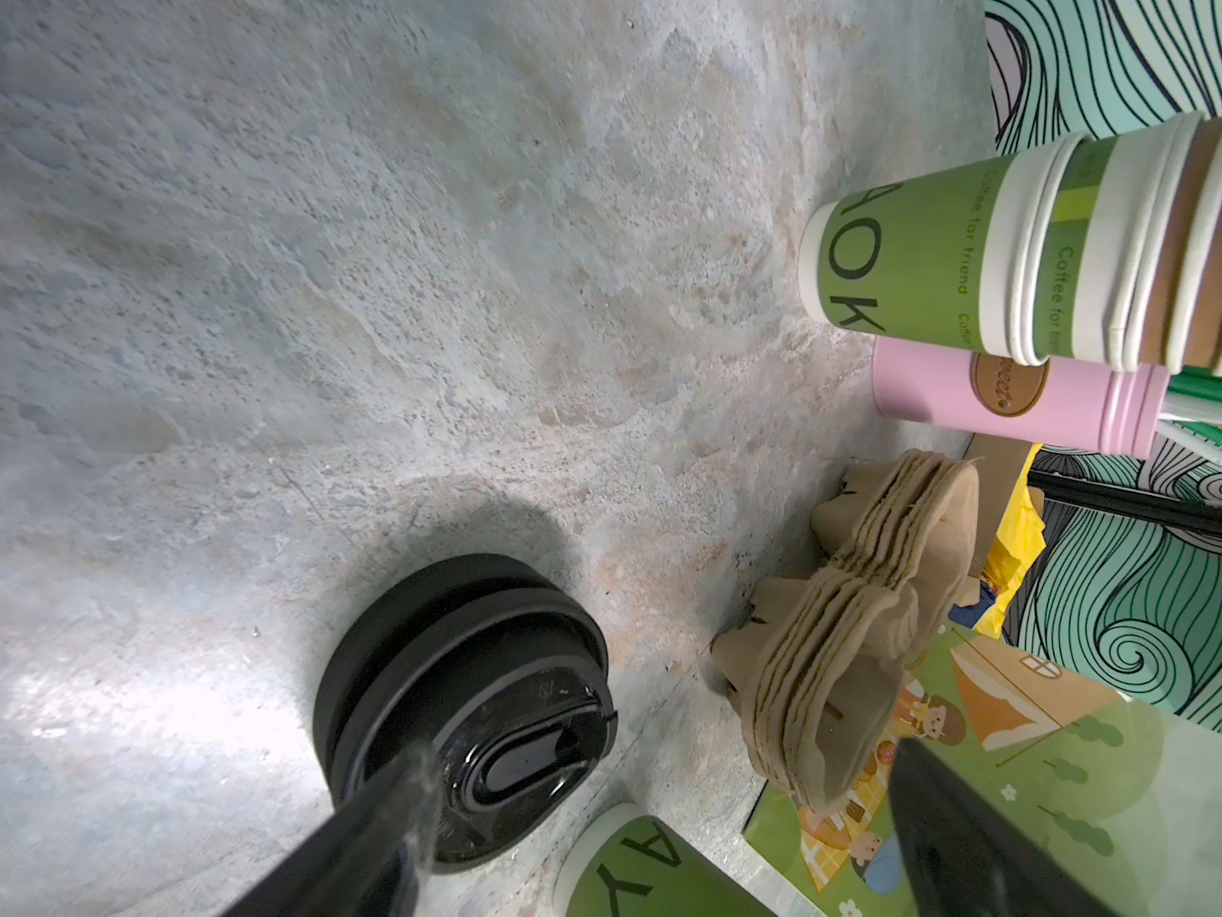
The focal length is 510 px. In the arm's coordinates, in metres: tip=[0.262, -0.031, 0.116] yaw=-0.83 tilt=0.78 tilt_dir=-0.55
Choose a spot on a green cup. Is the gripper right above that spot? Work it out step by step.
Green cup: pixel (634, 870)
Going straight down, the gripper lands at: (454, 588)
Gap right in the picture: about 0.066 m
Gap up in the picture: about -0.162 m
Picture right, in the arm's axes = (cos(yaw), sin(yaw)) = (cos(-0.83), sin(-0.83)) = (0.675, -0.738)
Picture up, in the arm's axes = (-sin(yaw), cos(yaw)) = (0.738, 0.675)
Move = gap right * picture right + gap up * picture up = 0.066 * (0.675, -0.738) + (-0.162) * (0.738, 0.675) = (-0.075, -0.158) m
Target = tip + move = (0.262, -0.031) + (-0.075, -0.158) = (0.187, -0.189) m
Length of the move = sqrt((-0.075)^2 + (-0.158)^2) = 0.175 m
Lined up (within 0.02 m)? 0.175 >= 0.02, so no
